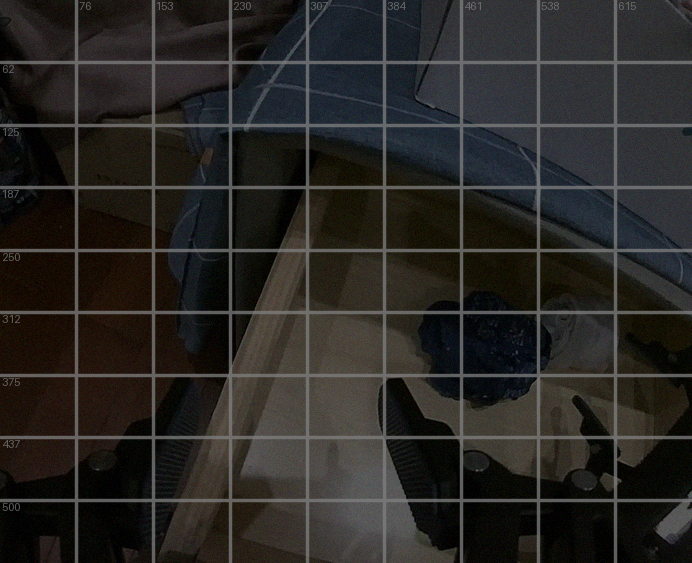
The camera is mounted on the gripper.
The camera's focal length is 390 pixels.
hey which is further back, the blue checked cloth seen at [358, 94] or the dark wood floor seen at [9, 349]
the dark wood floor
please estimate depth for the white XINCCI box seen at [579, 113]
15.3 cm
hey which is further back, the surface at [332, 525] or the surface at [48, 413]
the surface at [48, 413]
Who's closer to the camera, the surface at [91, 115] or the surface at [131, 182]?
the surface at [91, 115]
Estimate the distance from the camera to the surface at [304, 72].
16.7 cm
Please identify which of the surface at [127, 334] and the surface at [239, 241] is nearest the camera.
the surface at [239, 241]
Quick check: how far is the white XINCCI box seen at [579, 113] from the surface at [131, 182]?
56.6 cm
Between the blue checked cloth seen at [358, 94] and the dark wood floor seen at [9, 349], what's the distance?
63.7 cm
